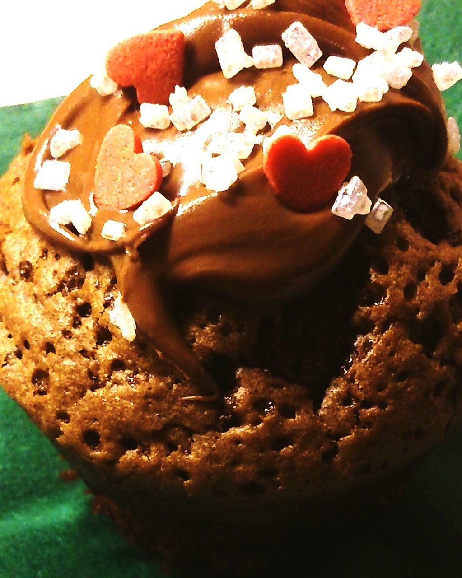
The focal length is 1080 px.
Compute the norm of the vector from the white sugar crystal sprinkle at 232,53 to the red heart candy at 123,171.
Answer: 2.0 cm
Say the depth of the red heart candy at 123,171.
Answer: 13.2 cm
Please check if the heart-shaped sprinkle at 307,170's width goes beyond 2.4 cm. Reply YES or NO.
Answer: NO
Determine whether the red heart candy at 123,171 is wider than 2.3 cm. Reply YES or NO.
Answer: NO
